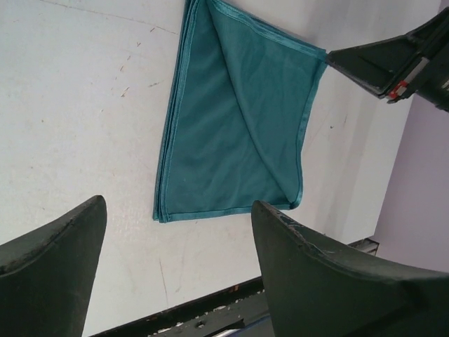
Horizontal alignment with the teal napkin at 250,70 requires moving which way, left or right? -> right
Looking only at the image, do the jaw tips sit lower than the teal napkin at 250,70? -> yes
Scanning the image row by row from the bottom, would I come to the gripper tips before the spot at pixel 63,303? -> no
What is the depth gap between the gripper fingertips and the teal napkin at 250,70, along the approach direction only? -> roughly 23 cm
